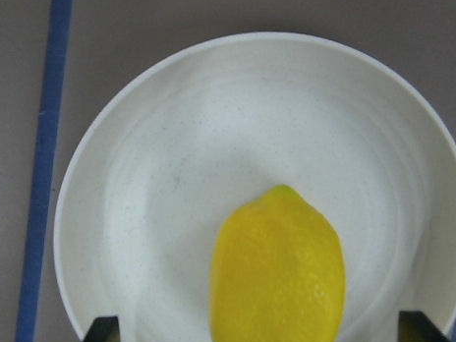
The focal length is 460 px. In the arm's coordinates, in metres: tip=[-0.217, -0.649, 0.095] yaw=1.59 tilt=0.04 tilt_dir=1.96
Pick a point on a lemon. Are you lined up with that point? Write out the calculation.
Lemon: pixel (276, 286)
Going straight down, the gripper lands at: (249, 295)
Gap right in the image ≈ 0.011 m
Gap up in the image ≈ 0.005 m
Image right, in the arm's axes = (cos(yaw), sin(yaw)) = (cos(1.59), sin(1.59)) = (-0.019, 1.000)
Image up, in the arm's axes = (-sin(yaw), cos(yaw)) = (-1.000, -0.019)
Move = gap right * image right + gap up * image up = 0.011 * (-0.019, 1.000) + 0.005 * (-1.000, -0.019) = (-0.005, 0.011) m
Goal = tip + move = (-0.217, -0.649) + (-0.005, 0.011) = (-0.222, -0.638) m
Length of the move = sqrt((-0.005)^2 + 0.011^2) = 0.012 m
Lined up (within 0.02 m)? 0.012 < 0.02, so yes
